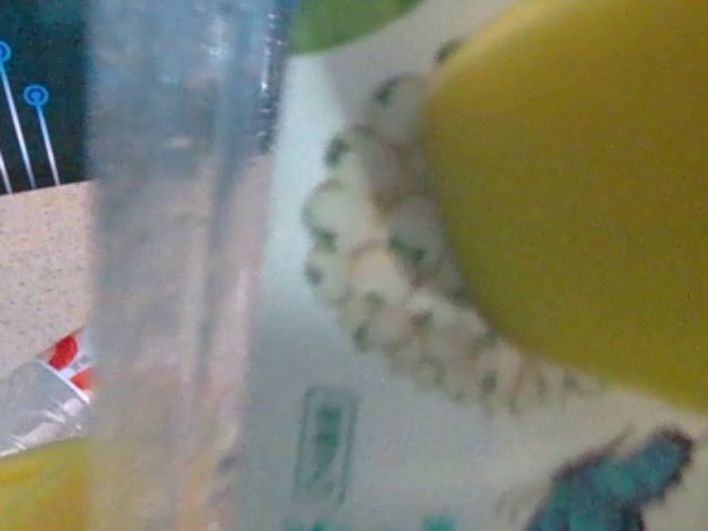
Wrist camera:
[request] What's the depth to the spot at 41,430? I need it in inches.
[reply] 15.2 inches.
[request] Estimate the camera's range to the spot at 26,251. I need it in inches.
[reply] 22.3 inches.
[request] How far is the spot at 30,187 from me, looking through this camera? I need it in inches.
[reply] 24.5 inches.
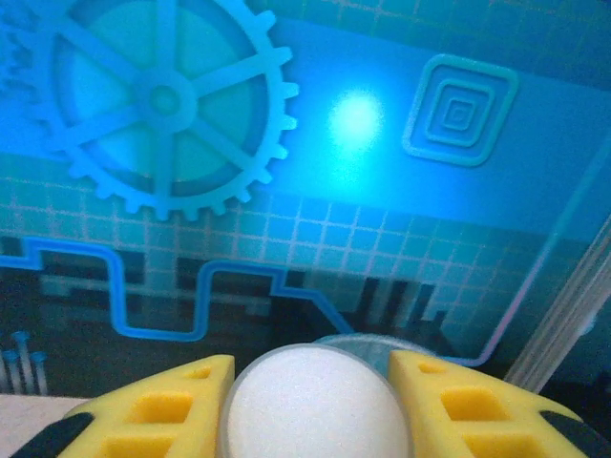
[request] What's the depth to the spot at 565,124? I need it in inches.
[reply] 17.5 inches.
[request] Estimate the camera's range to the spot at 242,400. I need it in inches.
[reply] 3.1 inches.
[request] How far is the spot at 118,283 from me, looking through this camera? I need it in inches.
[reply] 19.9 inches.
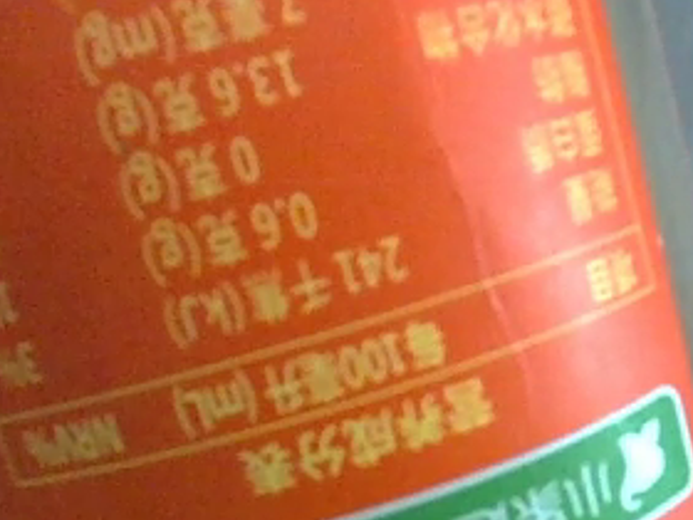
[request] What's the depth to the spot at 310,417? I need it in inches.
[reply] 2.1 inches.
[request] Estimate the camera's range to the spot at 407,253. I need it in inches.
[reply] 2.1 inches.
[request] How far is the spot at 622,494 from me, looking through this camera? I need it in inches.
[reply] 2.2 inches.
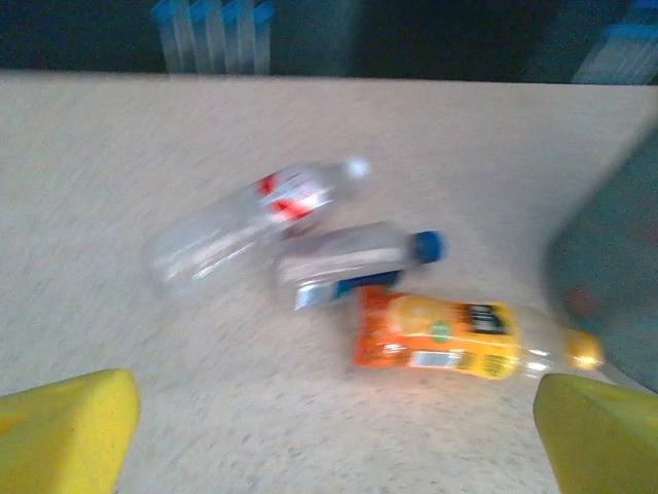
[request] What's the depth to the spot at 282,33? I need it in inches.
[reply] 19.6 inches.
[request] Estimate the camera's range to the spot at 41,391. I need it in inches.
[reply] 3.1 inches.
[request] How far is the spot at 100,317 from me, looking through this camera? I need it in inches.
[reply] 13.2 inches.
